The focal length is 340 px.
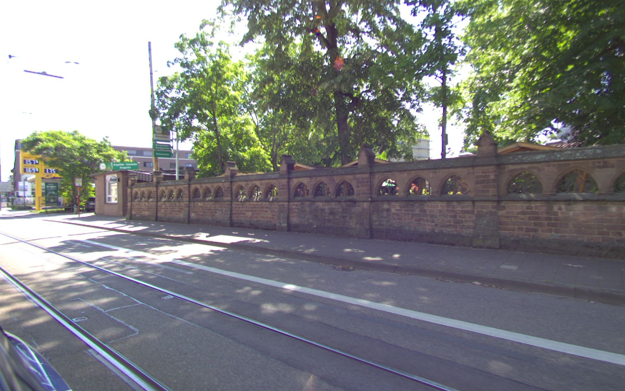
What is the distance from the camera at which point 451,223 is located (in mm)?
8962

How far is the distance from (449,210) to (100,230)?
17586mm

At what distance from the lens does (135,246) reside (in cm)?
1118

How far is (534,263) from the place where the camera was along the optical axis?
22.4 ft

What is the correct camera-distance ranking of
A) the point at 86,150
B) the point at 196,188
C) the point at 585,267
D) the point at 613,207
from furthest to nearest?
1. the point at 86,150
2. the point at 196,188
3. the point at 613,207
4. the point at 585,267

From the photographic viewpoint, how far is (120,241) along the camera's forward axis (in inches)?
500

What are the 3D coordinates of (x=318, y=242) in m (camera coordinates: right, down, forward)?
(0.20, 1.39, 10.43)

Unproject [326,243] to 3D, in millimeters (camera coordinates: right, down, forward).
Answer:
(421, 1403, 10279)

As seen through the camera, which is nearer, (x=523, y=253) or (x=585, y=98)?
(x=523, y=253)

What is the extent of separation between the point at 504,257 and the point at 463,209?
1.66m

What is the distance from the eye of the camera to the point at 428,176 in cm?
938

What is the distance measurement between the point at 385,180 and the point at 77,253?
9.25 metres

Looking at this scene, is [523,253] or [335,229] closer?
[523,253]

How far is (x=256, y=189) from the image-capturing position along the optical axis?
1413cm

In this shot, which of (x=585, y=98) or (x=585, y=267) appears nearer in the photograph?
(x=585, y=267)

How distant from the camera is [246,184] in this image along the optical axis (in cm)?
1432

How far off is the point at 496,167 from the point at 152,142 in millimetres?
19743

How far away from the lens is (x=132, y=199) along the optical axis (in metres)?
21.4

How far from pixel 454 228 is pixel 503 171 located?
5.84 ft

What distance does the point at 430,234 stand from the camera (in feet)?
30.4

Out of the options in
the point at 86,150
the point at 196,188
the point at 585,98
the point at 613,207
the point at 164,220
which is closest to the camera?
the point at 613,207

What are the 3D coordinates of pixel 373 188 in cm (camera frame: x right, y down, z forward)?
(186, -20, 1048)

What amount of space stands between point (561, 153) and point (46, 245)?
50.2 feet
